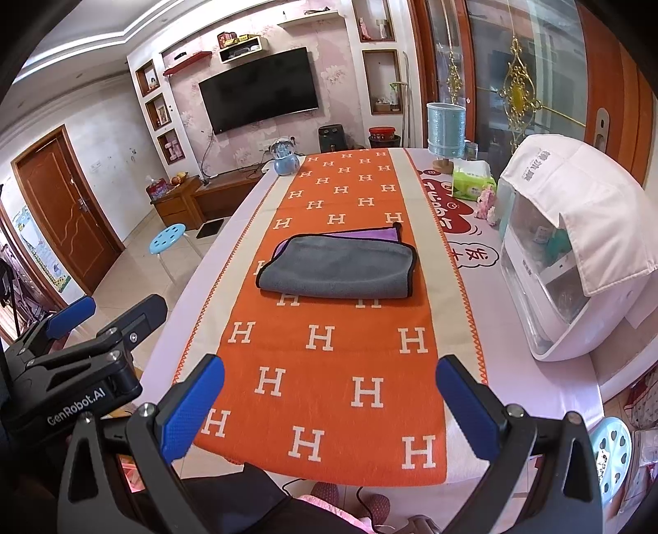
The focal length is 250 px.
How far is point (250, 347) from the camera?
0.410 metres

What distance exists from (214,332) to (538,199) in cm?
57.8

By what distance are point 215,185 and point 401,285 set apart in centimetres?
243.2

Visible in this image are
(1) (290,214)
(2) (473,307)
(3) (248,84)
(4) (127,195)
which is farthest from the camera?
(4) (127,195)

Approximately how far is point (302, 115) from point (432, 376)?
239.3 cm

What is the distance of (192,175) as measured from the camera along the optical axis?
92.95 inches

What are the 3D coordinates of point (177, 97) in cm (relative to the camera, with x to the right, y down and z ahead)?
(-160.0, -194.6, 172.5)

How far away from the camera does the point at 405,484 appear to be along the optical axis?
22.9 cm

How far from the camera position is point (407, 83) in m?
1.520

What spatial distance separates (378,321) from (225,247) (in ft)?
1.521

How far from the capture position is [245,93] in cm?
174.4

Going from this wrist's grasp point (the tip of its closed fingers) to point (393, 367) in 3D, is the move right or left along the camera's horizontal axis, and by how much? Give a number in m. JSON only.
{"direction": "right", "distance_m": 0.092}

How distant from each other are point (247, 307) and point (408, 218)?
0.434 m

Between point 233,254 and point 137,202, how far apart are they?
361.1cm

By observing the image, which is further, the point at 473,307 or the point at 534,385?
the point at 473,307

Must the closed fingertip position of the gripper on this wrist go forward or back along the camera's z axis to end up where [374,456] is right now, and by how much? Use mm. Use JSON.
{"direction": "forward", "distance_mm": 132}

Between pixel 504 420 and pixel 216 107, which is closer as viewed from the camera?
pixel 504 420

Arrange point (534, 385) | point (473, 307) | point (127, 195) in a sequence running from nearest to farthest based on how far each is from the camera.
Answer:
point (534, 385)
point (473, 307)
point (127, 195)

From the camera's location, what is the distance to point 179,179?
7.115 ft

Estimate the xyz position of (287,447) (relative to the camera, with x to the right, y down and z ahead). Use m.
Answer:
(-0.058, 0.224, 0.285)

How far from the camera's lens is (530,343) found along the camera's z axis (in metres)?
0.308

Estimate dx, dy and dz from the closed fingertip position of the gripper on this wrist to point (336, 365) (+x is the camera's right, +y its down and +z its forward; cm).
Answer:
(0.8, 8.9, 23.6)

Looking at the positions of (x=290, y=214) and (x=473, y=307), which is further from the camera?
(x=290, y=214)

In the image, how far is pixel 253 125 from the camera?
6.679 ft

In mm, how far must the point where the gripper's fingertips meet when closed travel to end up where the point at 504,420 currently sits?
90

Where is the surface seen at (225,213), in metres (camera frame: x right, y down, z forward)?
(-1.094, -0.721, 2.397)

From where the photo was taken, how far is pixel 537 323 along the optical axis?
0.309m
